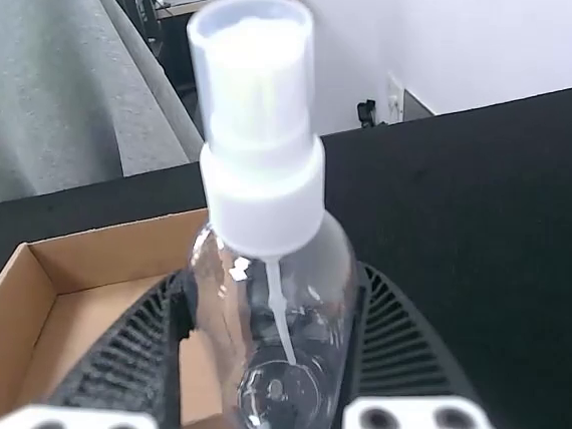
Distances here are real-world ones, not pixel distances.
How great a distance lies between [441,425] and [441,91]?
3.255 ft

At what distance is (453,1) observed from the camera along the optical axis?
809 mm

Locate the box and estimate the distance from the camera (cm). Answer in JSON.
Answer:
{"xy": [70, 294], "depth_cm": 33.3}

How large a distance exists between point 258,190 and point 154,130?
0.462 meters

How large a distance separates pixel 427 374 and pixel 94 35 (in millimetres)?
471

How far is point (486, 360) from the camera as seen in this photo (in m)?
0.239

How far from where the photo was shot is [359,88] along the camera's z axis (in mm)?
1316

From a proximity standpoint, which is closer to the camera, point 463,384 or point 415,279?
point 463,384

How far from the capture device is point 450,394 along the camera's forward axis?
0.279 ft

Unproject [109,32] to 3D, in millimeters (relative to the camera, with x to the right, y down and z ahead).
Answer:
(-176, -182, 447)

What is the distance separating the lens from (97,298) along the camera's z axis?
0.322 meters

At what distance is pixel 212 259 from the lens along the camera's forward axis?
0.343 ft

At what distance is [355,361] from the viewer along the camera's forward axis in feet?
0.309

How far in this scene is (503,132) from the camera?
0.386 m

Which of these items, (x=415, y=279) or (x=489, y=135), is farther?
(x=489, y=135)

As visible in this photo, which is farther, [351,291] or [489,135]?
[489,135]

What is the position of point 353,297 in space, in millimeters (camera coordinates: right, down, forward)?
(16, 20, 112)
